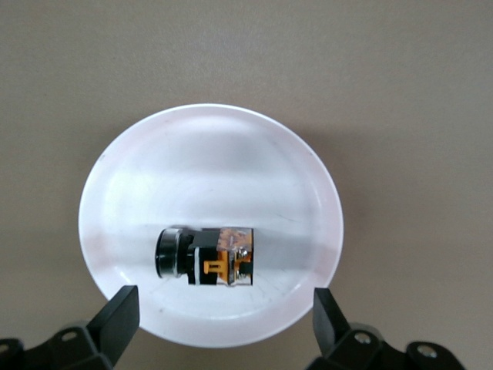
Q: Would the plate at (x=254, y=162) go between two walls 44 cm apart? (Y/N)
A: Y
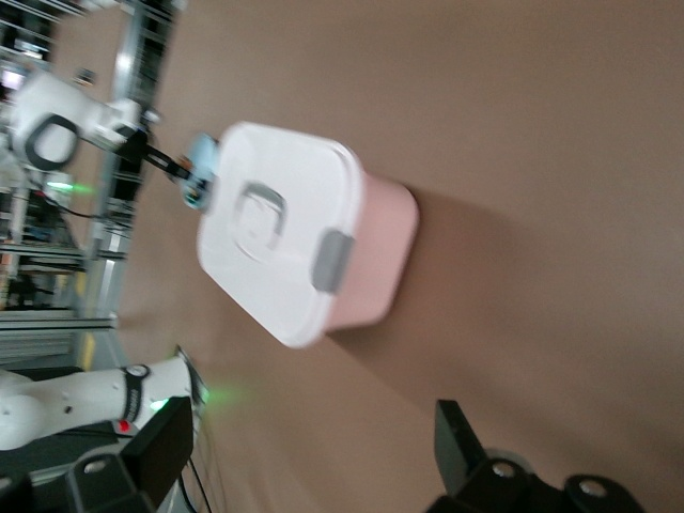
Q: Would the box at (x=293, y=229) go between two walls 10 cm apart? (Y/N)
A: N
